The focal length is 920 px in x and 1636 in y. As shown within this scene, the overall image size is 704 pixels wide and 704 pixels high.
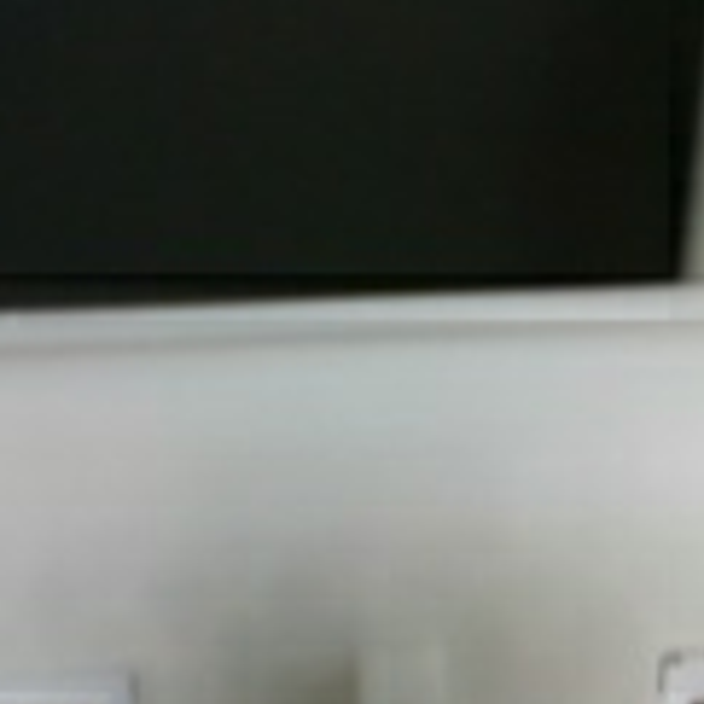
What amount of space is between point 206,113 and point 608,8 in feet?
0.22

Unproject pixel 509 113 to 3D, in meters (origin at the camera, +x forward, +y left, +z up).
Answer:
(0.155, -0.026, 0.022)

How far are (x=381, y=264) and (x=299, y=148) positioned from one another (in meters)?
0.02

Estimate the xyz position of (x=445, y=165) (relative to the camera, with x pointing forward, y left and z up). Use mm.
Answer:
(155, -16, 18)

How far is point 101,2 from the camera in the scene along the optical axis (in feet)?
0.47

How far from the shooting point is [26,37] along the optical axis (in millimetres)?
144

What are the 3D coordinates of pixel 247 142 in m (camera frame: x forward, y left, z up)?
(0.150, 0.017, 0.019)

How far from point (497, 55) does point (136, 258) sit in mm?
62

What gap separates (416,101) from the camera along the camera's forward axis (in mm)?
153

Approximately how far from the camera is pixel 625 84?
6.19 inches

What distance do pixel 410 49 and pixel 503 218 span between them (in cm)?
2.3

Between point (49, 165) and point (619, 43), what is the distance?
94mm

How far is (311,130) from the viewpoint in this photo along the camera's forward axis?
0.15 m

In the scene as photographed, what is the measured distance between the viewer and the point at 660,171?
6.32 inches

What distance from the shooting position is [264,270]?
0.15m

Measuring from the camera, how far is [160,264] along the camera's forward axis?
5.96 inches

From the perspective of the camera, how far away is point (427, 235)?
0.16 metres

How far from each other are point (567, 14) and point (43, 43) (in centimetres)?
8.4
